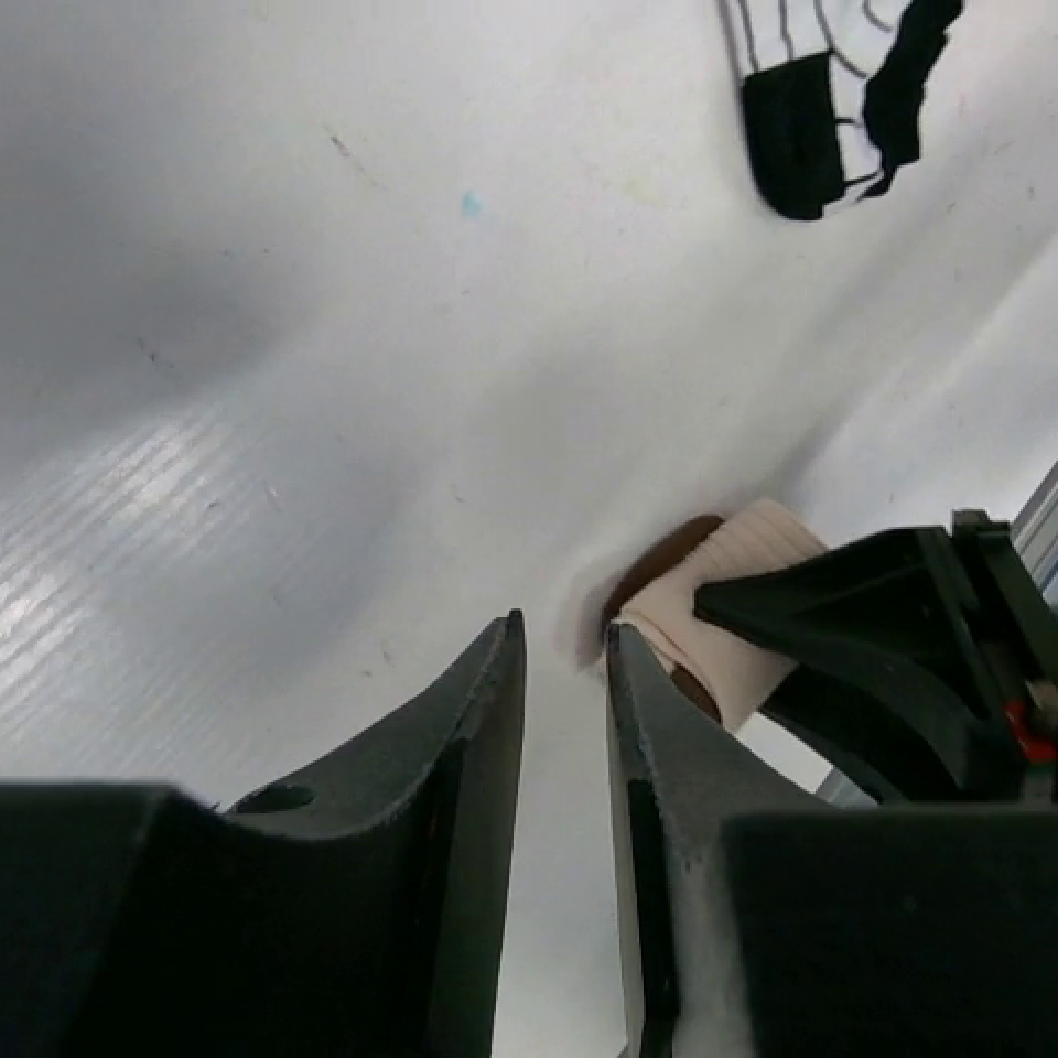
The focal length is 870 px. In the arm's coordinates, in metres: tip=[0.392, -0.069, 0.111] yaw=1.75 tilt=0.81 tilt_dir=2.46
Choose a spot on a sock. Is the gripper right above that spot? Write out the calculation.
Sock: at (834, 71)
Spot straight below the gripper: (332, 484)
Error right in the image ≈ 0.178 m
Error up in the image ≈ 0.107 m
Image right, in the arm's axes = (cos(yaw), sin(yaw)) = (cos(1.75), sin(1.75)) = (-0.178, 0.984)
Image up, in the arm's axes = (-sin(yaw), cos(yaw)) = (-0.984, -0.178)
Move = error right · image right + error up · image up = 0.178 · (-0.178, 0.984) + 0.107 · (-0.984, -0.178) = (-0.137, 0.156) m
New position = tip + move = (0.392, -0.069) + (-0.137, 0.156) = (0.255, 0.087) m
Length of the move = √((-0.137)² + 0.156²) = 0.208 m
Lined up (within 0.02 m)? 0.208 ≥ 0.02, so no
